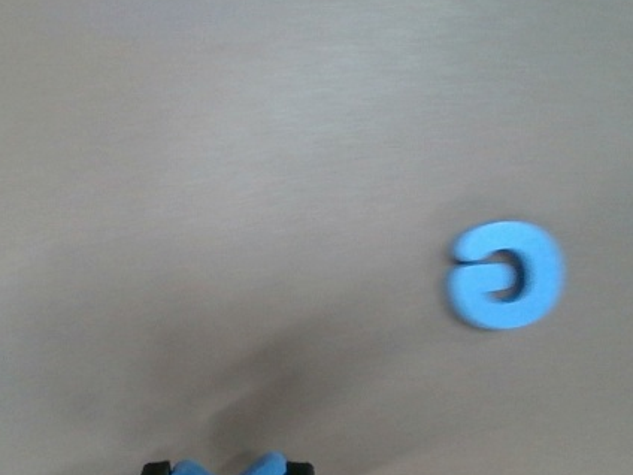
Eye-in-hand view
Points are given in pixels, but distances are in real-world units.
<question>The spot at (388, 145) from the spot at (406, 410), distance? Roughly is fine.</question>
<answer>around 8 centimetres</answer>
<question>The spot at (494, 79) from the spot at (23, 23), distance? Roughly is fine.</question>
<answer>around 13 centimetres</answer>
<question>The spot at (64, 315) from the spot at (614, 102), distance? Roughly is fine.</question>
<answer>around 17 centimetres</answer>
